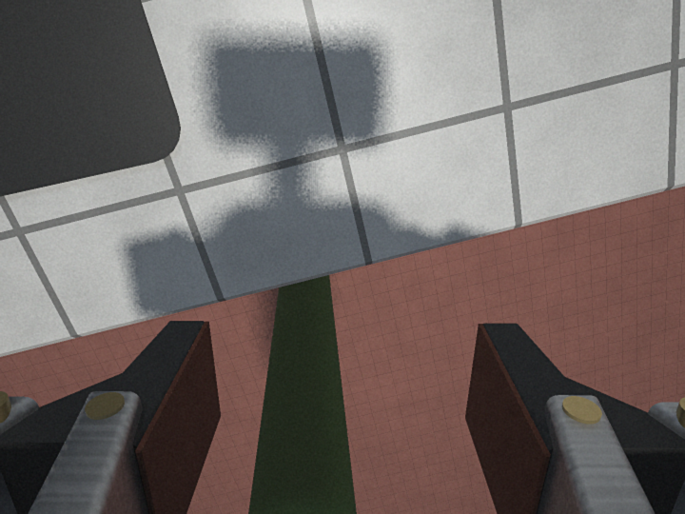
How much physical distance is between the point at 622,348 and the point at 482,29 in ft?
3.51

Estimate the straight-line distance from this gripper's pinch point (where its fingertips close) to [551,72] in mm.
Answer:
116

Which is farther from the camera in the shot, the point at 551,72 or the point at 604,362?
the point at 604,362

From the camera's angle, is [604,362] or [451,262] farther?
[604,362]

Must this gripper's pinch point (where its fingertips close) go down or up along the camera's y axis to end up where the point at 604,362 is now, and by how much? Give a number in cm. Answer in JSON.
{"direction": "down", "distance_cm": 20.9}

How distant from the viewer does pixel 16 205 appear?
0.478 ft

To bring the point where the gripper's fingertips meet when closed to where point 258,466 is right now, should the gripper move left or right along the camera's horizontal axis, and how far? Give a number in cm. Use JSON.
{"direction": "left", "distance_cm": 7.4}

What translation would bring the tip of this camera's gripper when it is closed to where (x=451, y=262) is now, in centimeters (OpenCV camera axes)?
(21.3, -1.2, 81.0)

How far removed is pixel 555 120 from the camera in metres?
0.15

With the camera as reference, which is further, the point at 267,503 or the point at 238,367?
the point at 238,367

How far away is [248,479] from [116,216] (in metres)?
1.06

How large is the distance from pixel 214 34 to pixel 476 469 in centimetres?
117.8

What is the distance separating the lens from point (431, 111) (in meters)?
0.14

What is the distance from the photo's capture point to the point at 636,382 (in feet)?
3.40

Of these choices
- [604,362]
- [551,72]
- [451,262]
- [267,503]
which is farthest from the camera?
[604,362]

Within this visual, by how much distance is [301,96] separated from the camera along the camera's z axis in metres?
0.14

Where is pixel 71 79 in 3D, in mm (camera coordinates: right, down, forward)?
(-78, -51, 133)

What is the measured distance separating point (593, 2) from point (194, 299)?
15.8 centimetres

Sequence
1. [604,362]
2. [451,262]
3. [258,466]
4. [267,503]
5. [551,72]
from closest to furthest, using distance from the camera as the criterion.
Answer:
[551,72] → [267,503] → [258,466] → [451,262] → [604,362]

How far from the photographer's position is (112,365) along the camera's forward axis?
0.93 meters

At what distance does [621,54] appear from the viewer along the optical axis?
5.61 inches

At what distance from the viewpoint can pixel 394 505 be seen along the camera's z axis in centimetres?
112.2

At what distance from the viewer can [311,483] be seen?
1.184ft

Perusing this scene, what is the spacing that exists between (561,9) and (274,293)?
2.613 ft

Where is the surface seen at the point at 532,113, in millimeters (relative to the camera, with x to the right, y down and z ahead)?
(61, -46, 147)

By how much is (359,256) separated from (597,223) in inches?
34.68

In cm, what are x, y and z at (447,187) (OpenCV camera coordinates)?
(3.5, -2.3, 15.4)
